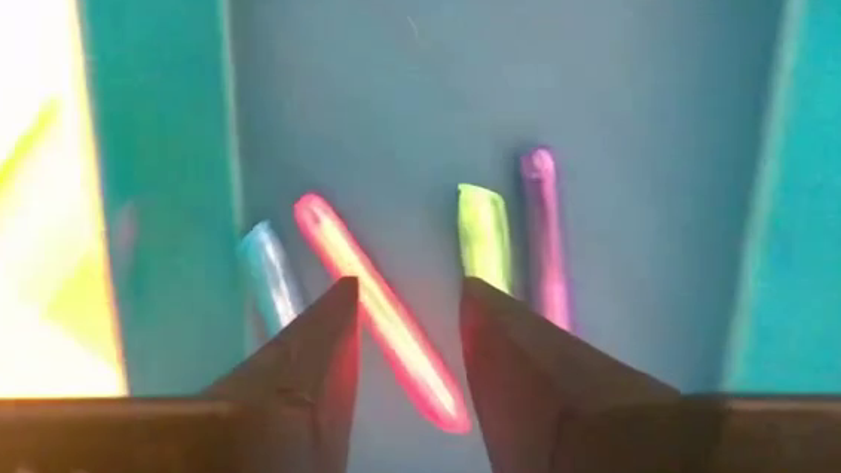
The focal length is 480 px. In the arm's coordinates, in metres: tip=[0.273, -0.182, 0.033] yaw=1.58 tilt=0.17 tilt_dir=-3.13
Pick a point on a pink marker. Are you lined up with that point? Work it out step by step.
Pink marker: pixel (381, 316)
Spot straight below the gripper: (400, 246)
Error right in the image ~ -0.005 m
Error up in the image ~ -0.022 m
Image right, in the arm's axes = (cos(yaw), sin(yaw)) = (cos(1.58), sin(1.58)) = (-0.009, 1.000)
Image up, in the arm's axes = (-sin(yaw), cos(yaw)) = (-1.000, -0.009)
Move = error right * image right + error up * image up = -0.005 * (-0.009, 1.000) + (-0.022) * (-1.000, -0.009) = (0.022, -0.005) m
Target = tip + move = (0.273, -0.182) + (0.022, -0.005) = (0.295, -0.187) m
Length of the move = sqrt(0.022**2 + (-0.005)**2) = 0.023 m
Lined up (within 0.02 m)? 0.023 >= 0.02, so no
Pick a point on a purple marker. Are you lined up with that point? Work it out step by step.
Purple marker: pixel (543, 243)
Spot straight below the gripper: (400, 246)
Error right in the image ~ 0.044 m
Error up in the image ~ 0.003 m
Image right, in the arm's axes = (cos(yaw), sin(yaw)) = (cos(1.58), sin(1.58)) = (-0.009, 1.000)
Image up, in the arm's axes = (-sin(yaw), cos(yaw)) = (-1.000, -0.009)
Move = error right * image right + error up * image up = 0.044 * (-0.009, 1.000) + 0.003 * (-1.000, -0.009) = (-0.003, 0.044) m
Target = tip + move = (0.273, -0.182) + (-0.003, 0.044) = (0.270, -0.138) m
Length of the move = sqrt((-0.003)**2 + 0.044**2) = 0.044 m
Lined up (within 0.02 m)? 0.044 >= 0.02, so no
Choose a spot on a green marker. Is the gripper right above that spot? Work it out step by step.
Green marker: pixel (483, 235)
Spot straight below the gripper: (400, 246)
Error right in the image ~ 0.025 m
Error up in the image ~ 0.005 m
Image right, in the arm's axes = (cos(yaw), sin(yaw)) = (cos(1.58), sin(1.58)) = (-0.009, 1.000)
Image up, in the arm's axes = (-sin(yaw), cos(yaw)) = (-1.000, -0.009)
Move = error right * image right + error up * image up = 0.025 * (-0.009, 1.000) + 0.005 * (-1.000, -0.009) = (-0.005, 0.025) m
Target = tip + move = (0.273, -0.182) + (-0.005, 0.025) = (0.268, -0.157) m
Length of the move = sqrt((-0.005)**2 + 0.025**2) = 0.025 m
Lined up (within 0.02 m)? 0.025 >= 0.02, so no
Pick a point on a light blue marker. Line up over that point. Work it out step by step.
Light blue marker: pixel (268, 275)
Spot straight below the gripper: (400, 246)
Error right in the image ~ -0.041 m
Error up in the image ~ -0.008 m
Image right, in the arm's axes = (cos(yaw), sin(yaw)) = (cos(1.58), sin(1.58)) = (-0.009, 1.000)
Image up, in the arm's axes = (-sin(yaw), cos(yaw)) = (-1.000, -0.009)
Move = error right * image right + error up * image up = -0.041 * (-0.009, 1.000) + (-0.008) * (-1.000, -0.009) = (0.008, -0.041) m
Target = tip + move = (0.273, -0.182) + (0.008, -0.041) = (0.281, -0.223) m
Length of the move = sqrt(0.008**2 + (-0.041)**2) = 0.042 m
Lined up before moving (within 0.02 m)? 0.042 >= 0.02, so no
